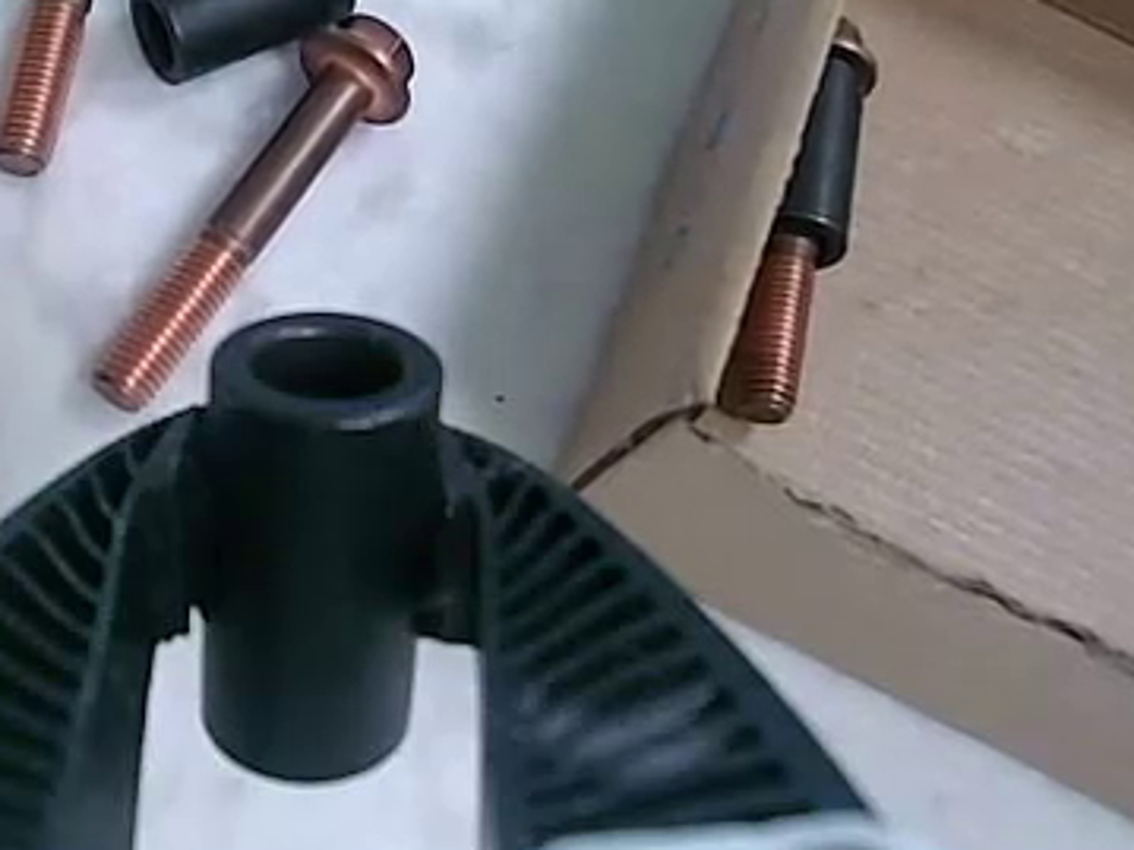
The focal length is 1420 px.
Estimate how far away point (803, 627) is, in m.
0.209
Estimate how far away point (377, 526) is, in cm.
11.8
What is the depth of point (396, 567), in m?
0.121
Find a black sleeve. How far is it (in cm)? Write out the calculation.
Location: (320, 522)
Opposite edges: (315, 313), (326, 781)
Size in the image = sqrt((326 - 315)**2 + (781 - 313)**2) = 468 px
True size ~ 4.2 cm
Depth = focal length * true size / size in the image = 1420 * 4.2 / 468 = 12.7 cm
